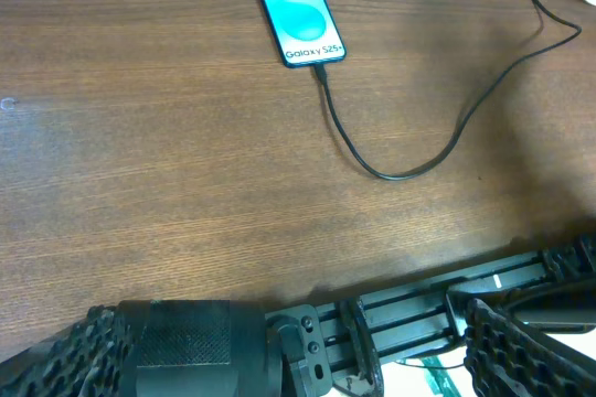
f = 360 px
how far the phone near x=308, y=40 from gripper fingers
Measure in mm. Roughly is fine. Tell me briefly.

Close to 374 mm.

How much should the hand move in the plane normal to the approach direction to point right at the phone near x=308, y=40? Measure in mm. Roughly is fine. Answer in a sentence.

Shift 8 mm to the right and 56 mm up.

